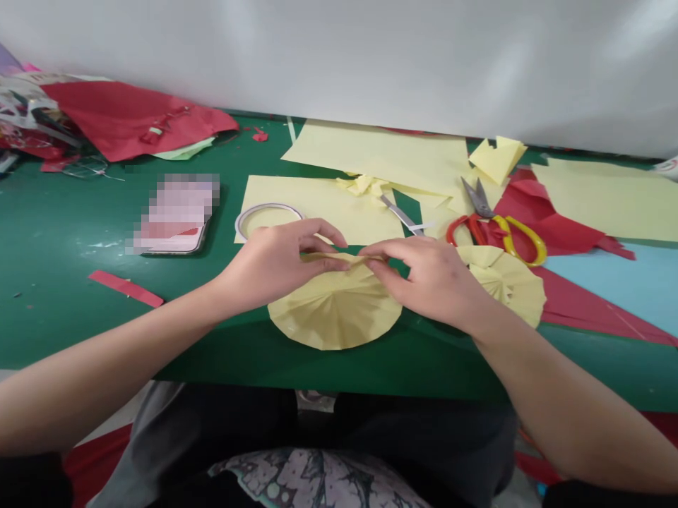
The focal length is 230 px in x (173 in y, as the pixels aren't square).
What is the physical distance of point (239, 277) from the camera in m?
0.145

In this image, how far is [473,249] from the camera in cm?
28.1

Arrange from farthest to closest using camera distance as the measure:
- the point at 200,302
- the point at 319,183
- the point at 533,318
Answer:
the point at 319,183, the point at 533,318, the point at 200,302

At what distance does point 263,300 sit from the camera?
152 mm

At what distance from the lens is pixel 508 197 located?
366mm

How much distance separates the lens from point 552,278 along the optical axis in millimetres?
296

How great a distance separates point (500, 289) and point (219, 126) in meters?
0.492

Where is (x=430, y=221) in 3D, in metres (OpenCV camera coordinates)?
(0.124, -0.060, 0.322)

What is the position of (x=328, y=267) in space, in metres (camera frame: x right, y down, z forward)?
(-0.009, 0.015, 0.190)

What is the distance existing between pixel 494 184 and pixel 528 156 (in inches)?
5.44

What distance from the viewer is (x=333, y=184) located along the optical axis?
32.9 cm

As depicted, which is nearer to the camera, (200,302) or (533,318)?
(200,302)

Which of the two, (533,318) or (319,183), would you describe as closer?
(533,318)

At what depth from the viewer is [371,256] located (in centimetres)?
20.5

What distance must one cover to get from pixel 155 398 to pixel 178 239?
231mm

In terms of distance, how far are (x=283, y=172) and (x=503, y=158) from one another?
33.5 cm

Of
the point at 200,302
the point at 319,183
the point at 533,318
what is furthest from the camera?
the point at 319,183

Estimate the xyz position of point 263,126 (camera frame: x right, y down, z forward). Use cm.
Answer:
(-13.3, -29.9, 39.1)

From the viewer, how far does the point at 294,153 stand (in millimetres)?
337

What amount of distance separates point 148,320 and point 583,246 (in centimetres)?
47.3

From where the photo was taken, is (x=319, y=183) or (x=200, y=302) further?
(x=319, y=183)

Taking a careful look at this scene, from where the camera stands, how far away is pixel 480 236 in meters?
0.310

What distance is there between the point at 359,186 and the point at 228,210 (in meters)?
0.184
